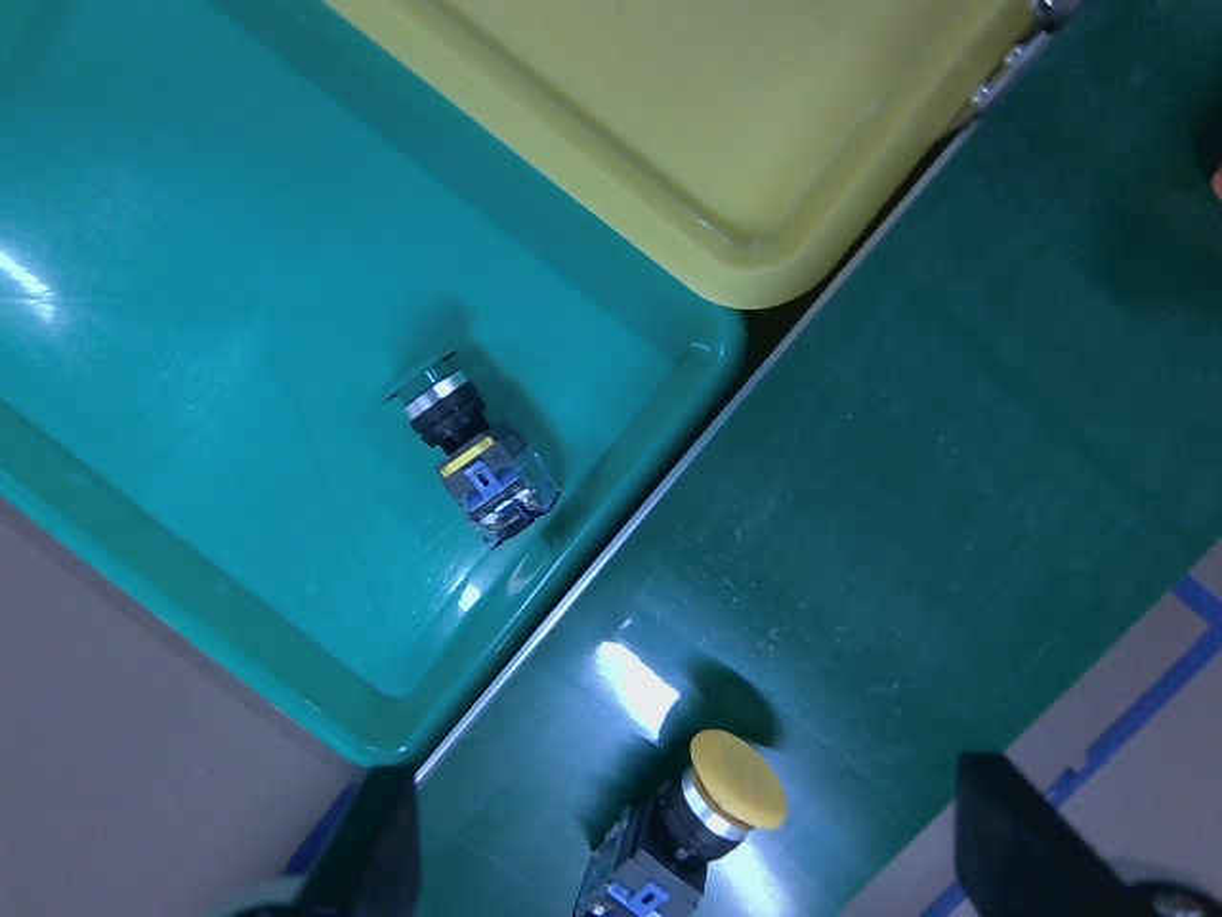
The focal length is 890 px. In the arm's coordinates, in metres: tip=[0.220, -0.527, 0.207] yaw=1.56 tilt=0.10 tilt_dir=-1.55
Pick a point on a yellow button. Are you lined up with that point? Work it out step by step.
Yellow button: at (739, 784)
Where the gripper would land: (693, 577)
Gap right in the image ≈ 0.015 m
Gap up in the image ≈ -0.064 m
Image right, in the arm's axes = (cos(yaw), sin(yaw)) = (cos(1.56), sin(1.56)) = (0.011, 1.000)
Image up, in the arm's axes = (-sin(yaw), cos(yaw)) = (-1.000, 0.011)
Move = gap right · image right + gap up · image up = 0.015 · (0.011, 1.000) + (-0.064) · (-1.000, 0.011) = (0.064, 0.014) m
New position = tip + move = (0.220, -0.527) + (0.064, 0.014) = (0.284, -0.513) m
Length of the move = √(0.064² + 0.014²) = 0.066 m
Lined up (within 0.02 m)? 0.066 ≥ 0.02, so no
